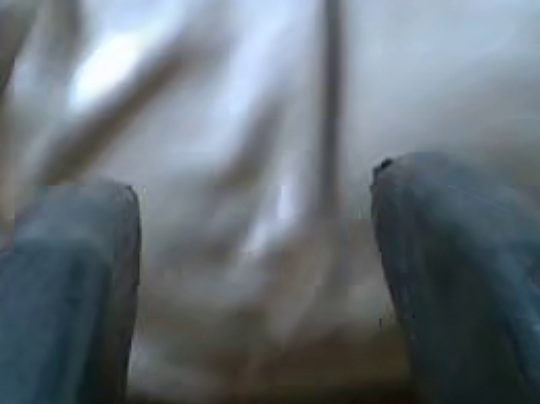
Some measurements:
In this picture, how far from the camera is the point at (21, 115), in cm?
Approximately 27.1 centimetres
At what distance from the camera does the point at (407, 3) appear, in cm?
Approximately 29.0 centimetres
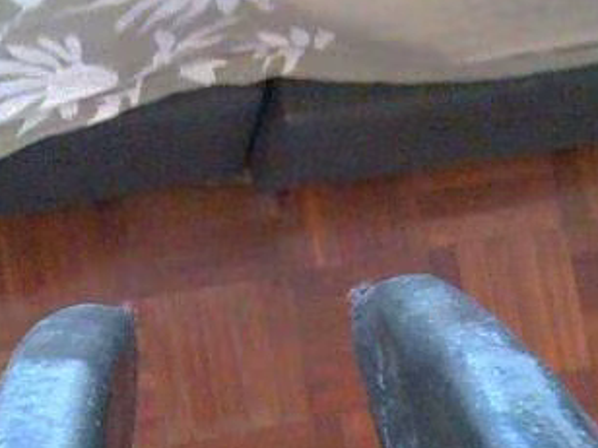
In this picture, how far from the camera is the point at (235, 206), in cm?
Approximately 70.4 centimetres
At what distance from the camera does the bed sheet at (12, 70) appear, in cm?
Approximately 36.5 centimetres
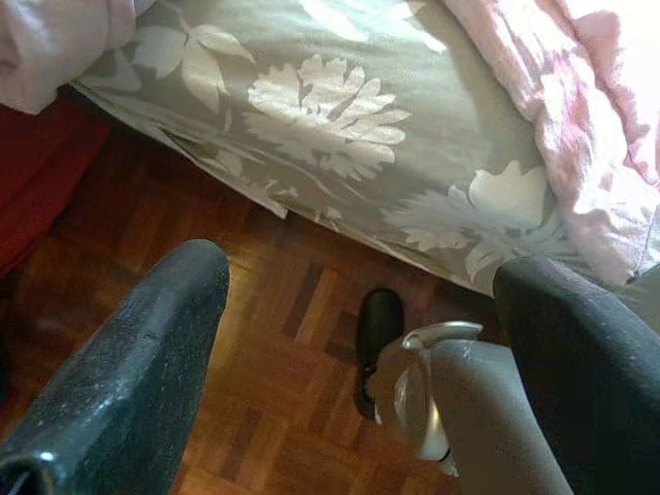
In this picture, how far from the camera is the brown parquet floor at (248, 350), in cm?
Approximately 66.9 centimetres
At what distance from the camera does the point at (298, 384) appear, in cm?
Approximately 66.4 centimetres
